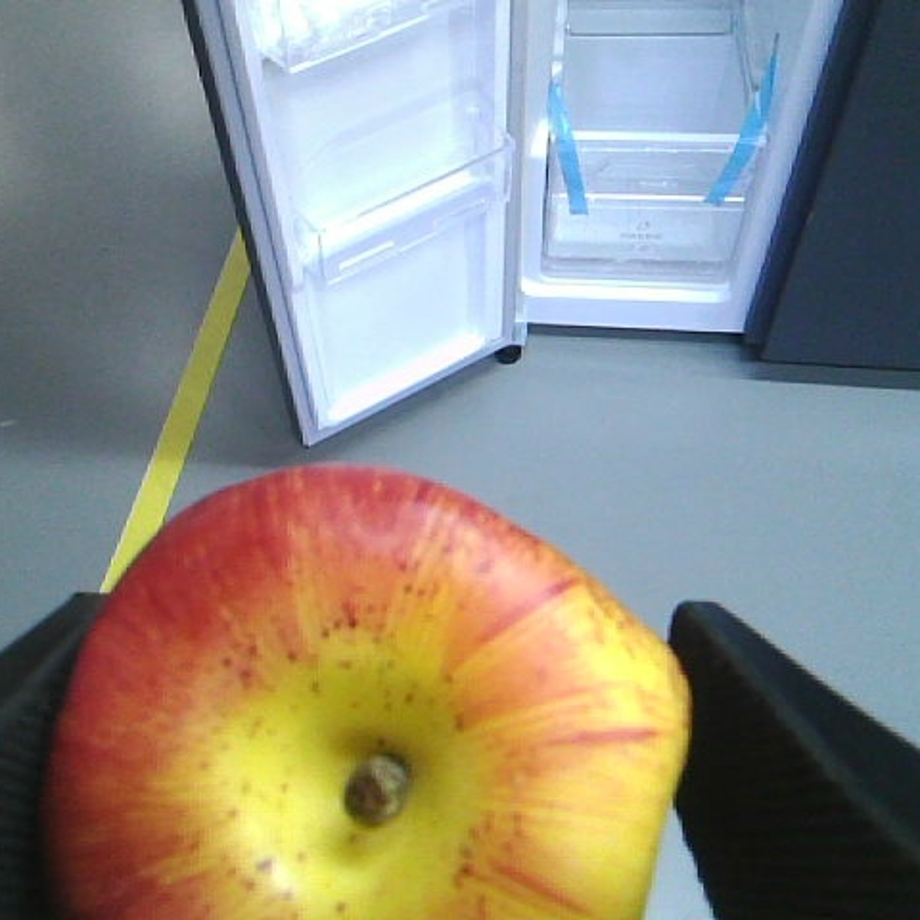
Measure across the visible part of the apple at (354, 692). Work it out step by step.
Actual size ≈ 6.4 cm
Endpoints: (68, 692), (687, 692)
Apparent size = 687 - 68 = 619 px
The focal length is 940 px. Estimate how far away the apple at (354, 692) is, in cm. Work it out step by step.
Distance from the camera = focal length × actual size / apparent size = 940 × 6.4 / 619 = 9.7 cm
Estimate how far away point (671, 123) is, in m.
1.63
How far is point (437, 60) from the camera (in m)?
1.06
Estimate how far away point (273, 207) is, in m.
1.05
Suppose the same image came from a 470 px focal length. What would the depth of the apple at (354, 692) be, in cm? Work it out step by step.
Distance from the camera = focal length × actual size / apparent size = 470 × 6.4 / 619 = 4.9 cm
